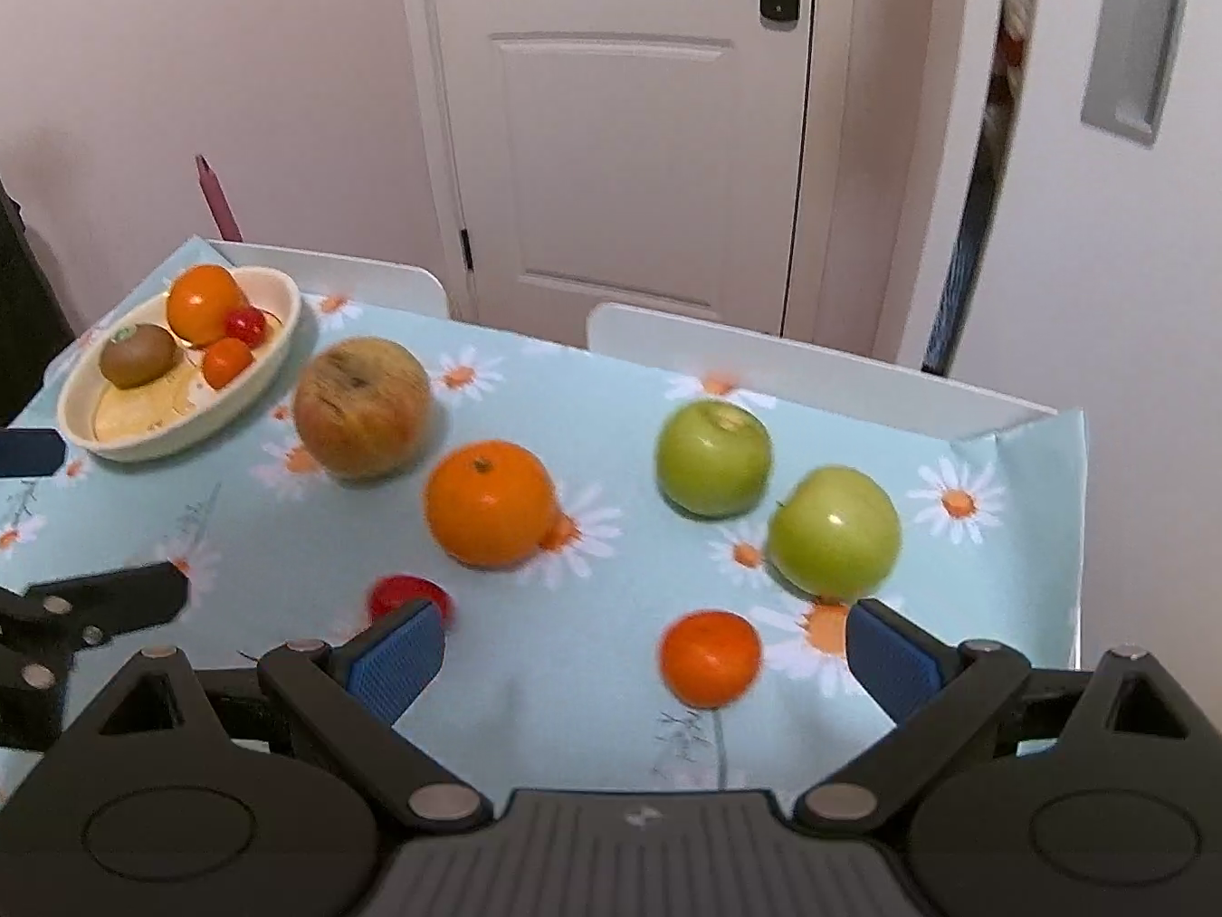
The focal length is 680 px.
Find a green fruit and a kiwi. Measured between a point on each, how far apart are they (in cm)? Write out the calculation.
Green fruit: pixel (835, 537), depth ≈ 25.3 cm
Kiwi: pixel (140, 353), depth ≈ 37.8 cm
Offset in the image plane ≈ 43.8 cm
Depth offset = 37.8 − 25.3 = 12.5 cm
Distance = √(offset in the image plane² + depth offset²) = √(43.8² + 12.5²) = 45.5 cm
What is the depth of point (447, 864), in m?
0.047
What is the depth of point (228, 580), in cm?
28.6
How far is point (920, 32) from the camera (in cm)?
85.8
